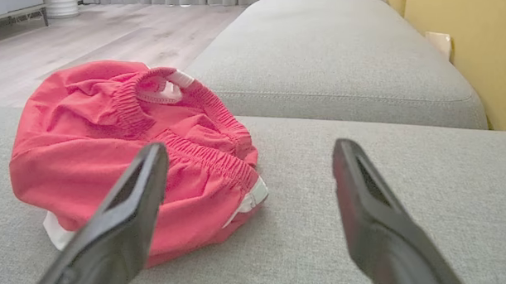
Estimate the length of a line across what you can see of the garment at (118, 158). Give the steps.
Real span ≈ 17.3 cm
Edges: (16, 138), (265, 187)
Span in the image = √((265 - 16)² + (187 - 138)²) = 254 px
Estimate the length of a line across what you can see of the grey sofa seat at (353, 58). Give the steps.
Real span ≈ 49.4 cm
Edges: (204, 50), (449, 64)
Span in the image = √((449 - 204)² + (64 - 50)²) = 245 px
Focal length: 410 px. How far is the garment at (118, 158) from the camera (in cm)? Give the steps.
Depth = focal length × real span / span in the image = 410 × 17.3 / 254 = 27.9 cm
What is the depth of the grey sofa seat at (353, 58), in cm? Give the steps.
Depth = focal length × real span / span in the image = 410 × 49.4 / 245 = 82.7 cm
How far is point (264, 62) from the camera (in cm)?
77.3
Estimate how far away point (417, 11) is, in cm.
133.7
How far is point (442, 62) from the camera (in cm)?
79.5
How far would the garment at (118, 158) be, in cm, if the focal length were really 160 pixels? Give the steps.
Depth = focal length × real span / span in the image = 160 × 17.3 / 254 = 10.9 cm
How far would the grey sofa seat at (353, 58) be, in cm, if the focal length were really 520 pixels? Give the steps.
Depth = focal length × real span / span in the image = 520 × 49.4 / 245 = 104.8 cm
